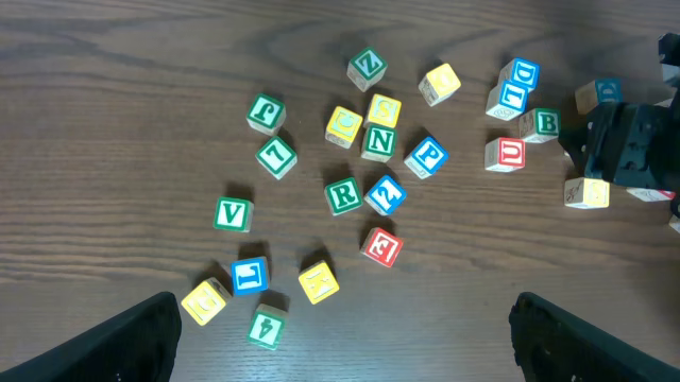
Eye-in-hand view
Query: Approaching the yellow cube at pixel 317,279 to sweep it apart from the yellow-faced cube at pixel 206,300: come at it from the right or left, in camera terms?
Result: left
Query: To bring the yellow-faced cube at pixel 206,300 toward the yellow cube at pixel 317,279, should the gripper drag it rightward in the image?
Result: yes
